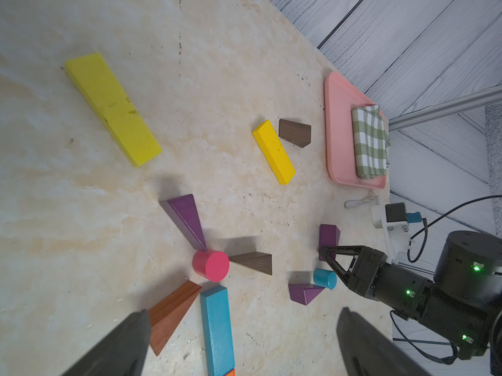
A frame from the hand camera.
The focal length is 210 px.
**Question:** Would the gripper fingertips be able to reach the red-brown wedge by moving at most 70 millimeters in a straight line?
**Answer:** No.

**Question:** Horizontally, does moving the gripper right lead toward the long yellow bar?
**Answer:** No.

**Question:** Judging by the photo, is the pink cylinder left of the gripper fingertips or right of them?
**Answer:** Left.

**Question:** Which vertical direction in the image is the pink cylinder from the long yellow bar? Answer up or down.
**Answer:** Down.

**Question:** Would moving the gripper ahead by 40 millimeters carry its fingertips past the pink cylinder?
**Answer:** No.

